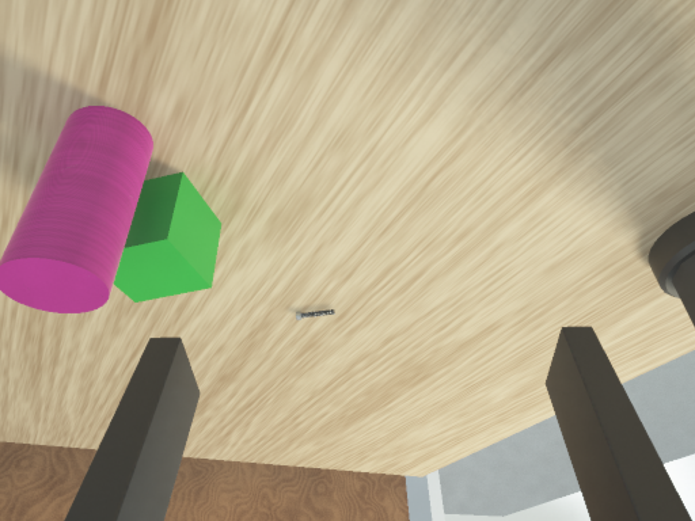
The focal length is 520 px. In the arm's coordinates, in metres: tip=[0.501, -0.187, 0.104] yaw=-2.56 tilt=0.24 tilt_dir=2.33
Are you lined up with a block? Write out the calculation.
Block: at (168, 242)
Spot straight below the gripper: (352, 60)
Gap right in the image ≈ -0.085 m
Gap up in the image ≈ -0.060 m
Image right, in the arm's axes = (cos(yaw), sin(yaw)) = (cos(-2.56), sin(-2.56)) = (-0.836, -0.549)
Image up, in the arm's axes = (-sin(yaw), cos(yaw)) = (0.549, -0.836)
Move = gap right × image right + gap up × image up = -0.085 × (-0.836, -0.549) + (-0.060) × (0.549, -0.836) = (0.038, 0.097) m
Goal = tip + move = (0.501, -0.187) + (0.038, 0.097) = (0.539, -0.090) m
Length of the move = √(0.038² + 0.097²) = 0.104 m
Lined up (within 0.02 m)? 0.104 ≥ 0.02, so no
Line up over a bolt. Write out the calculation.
Bolt: at (314, 314)
Spot straight below the gripper: (352, 60)
Gap right in the image ≈ -0.035 m
Gap up in the image ≈ -0.197 m
Image right, in the arm's axes = (cos(yaw), sin(yaw)) = (cos(-2.56), sin(-2.56)) = (-0.836, -0.549)
Image up, in the arm's axes = (-sin(yaw), cos(yaw)) = (0.549, -0.836)
Move = gap right × image right + gap up × image up = -0.035 × (-0.836, -0.549) + (-0.197) × (0.549, -0.836) = (-0.079, 0.184) m
Goal = tip + move = (0.501, -0.187) + (-0.079, 0.184) = (0.422, -0.003) m
Length of the move = √((-0.079)² + 0.184²) = 0.200 m
Lined up already (within 0.02 m)? 0.200 ≥ 0.02, so no
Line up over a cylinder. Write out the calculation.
Cylinder: at (79, 213)
Spot straight below the gripper: (352, 60)
Gap right in the image ≈ -0.101 m
Gap up in the image ≈ -0.020 m
Image right, in the arm's axes = (cos(yaw), sin(yaw)) = (cos(-2.56), sin(-2.56)) = (-0.836, -0.549)
Image up, in the arm's axes = (-sin(yaw), cos(yaw)) = (0.549, -0.836)
Move = gap right × image right + gap up × image up = -0.101 × (-0.836, -0.549) + (-0.020) × (0.549, -0.836) = (0.073, 0.072) m
Goal = tip + move = (0.501, -0.187) + (0.073, 0.072) = (0.574, -0.115) m
Length of the move = √(0.073² + 0.072²) = 0.103 m
Lined up already (within 0.02 m)? 0.103 ≥ 0.02, so no
